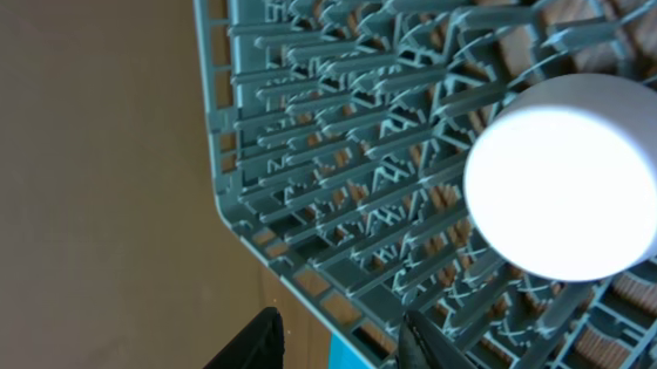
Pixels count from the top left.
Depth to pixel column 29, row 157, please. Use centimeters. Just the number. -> 43.3
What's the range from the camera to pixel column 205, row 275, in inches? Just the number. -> 26.9
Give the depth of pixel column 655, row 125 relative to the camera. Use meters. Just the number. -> 0.171
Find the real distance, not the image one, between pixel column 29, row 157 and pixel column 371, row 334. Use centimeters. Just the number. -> 42.9
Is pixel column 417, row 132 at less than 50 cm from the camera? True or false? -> true
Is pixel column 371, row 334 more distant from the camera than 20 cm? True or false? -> true
